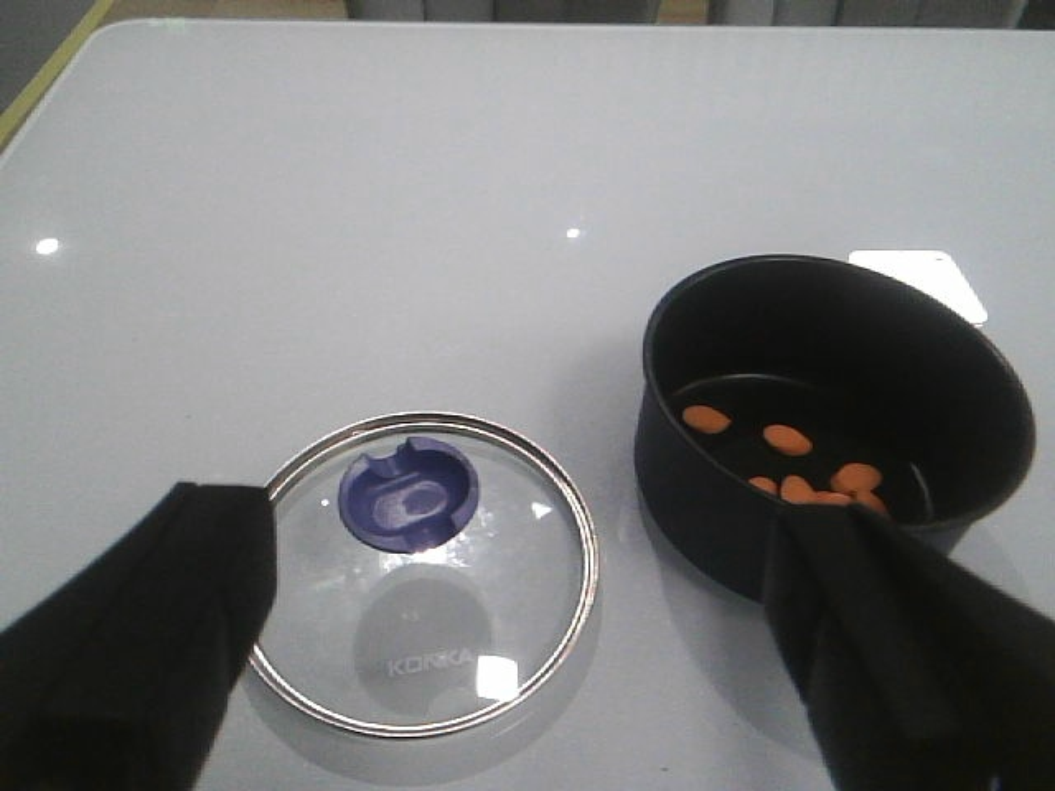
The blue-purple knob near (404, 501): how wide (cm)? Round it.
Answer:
Approximately 6 cm.
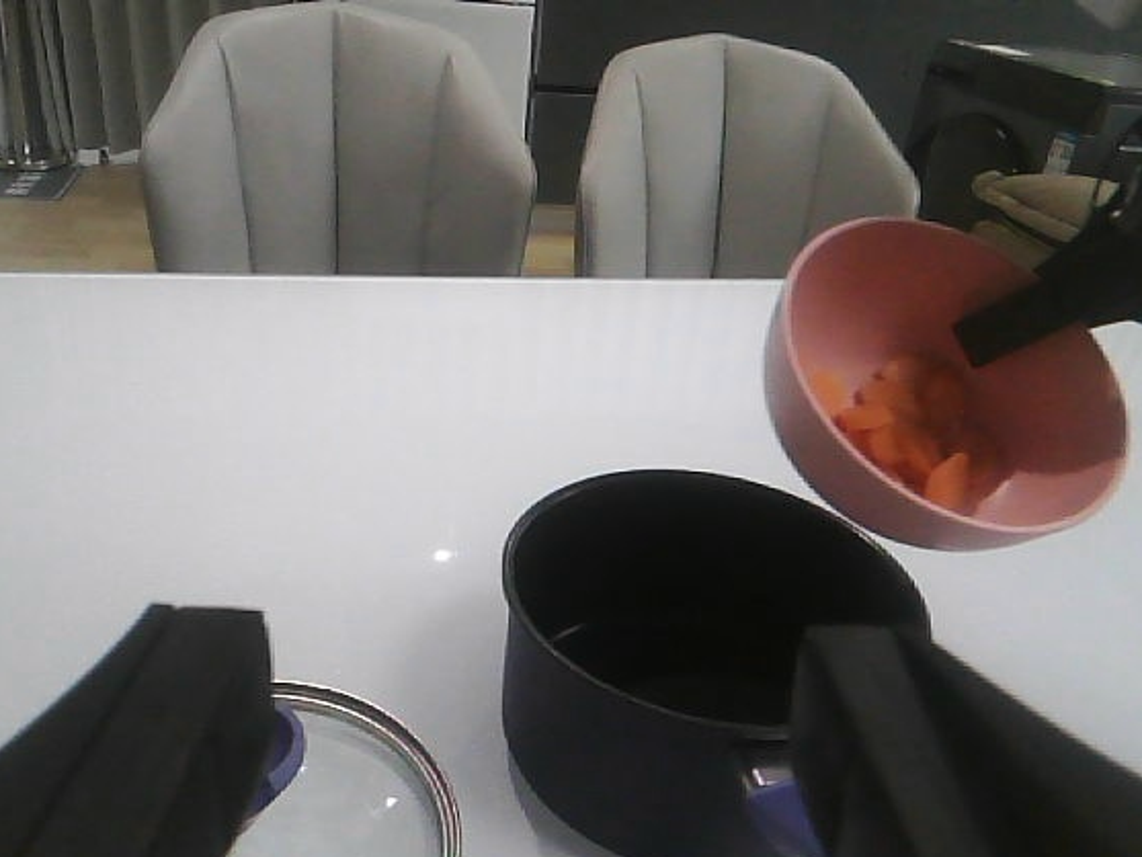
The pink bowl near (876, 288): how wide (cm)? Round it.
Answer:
Approximately 12 cm.
